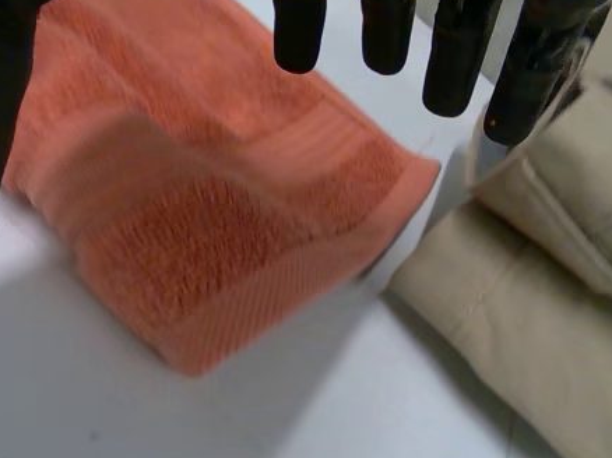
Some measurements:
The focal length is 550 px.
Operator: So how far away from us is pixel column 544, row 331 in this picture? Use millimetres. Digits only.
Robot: 201
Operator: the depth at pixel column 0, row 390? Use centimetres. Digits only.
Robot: 12.5
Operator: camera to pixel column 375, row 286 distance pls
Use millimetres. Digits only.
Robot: 229
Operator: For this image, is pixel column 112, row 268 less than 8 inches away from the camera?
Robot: yes
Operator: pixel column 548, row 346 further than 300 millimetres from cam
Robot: no
